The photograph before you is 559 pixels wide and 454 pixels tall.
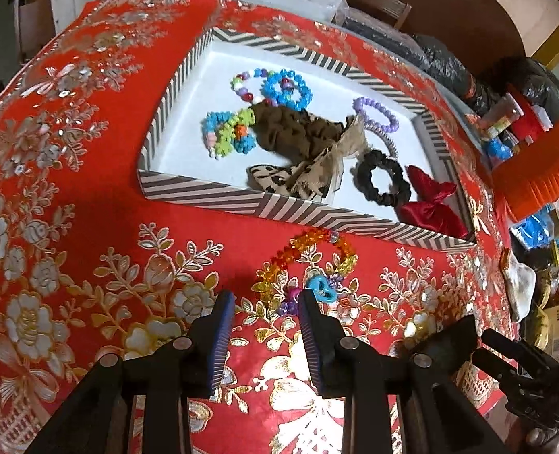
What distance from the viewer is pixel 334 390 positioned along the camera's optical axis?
0.201ft

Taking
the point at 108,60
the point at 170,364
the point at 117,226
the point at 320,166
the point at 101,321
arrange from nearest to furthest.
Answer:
the point at 170,364
the point at 101,321
the point at 117,226
the point at 320,166
the point at 108,60

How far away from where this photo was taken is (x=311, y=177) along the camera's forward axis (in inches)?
6.47

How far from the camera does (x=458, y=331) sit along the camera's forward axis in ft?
0.58

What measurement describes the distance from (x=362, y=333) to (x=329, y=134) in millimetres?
163

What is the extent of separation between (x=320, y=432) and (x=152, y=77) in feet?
1.16

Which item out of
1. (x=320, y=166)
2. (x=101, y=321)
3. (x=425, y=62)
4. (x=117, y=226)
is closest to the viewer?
(x=101, y=321)

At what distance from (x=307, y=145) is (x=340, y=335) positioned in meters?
0.15

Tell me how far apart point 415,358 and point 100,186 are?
20.7 cm

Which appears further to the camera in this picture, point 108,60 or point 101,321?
point 108,60

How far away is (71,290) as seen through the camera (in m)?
0.11

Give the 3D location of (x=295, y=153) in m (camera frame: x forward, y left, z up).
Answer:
(0.194, -0.013, 0.059)

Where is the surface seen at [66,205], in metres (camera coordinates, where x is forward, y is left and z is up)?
(0.132, 0.155, 0.017)

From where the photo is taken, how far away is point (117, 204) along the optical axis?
0.482 feet

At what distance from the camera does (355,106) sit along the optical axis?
0.28 meters

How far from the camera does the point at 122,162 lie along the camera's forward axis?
159mm

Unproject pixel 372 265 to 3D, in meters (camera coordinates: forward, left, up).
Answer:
(0.196, -0.078, -0.032)

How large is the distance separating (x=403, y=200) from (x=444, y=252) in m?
0.09

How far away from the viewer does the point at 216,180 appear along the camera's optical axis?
0.18m

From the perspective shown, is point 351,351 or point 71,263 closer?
point 351,351

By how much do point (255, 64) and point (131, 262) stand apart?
0.839ft

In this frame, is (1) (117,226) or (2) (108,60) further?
(2) (108,60)

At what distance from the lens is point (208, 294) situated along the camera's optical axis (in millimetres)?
147
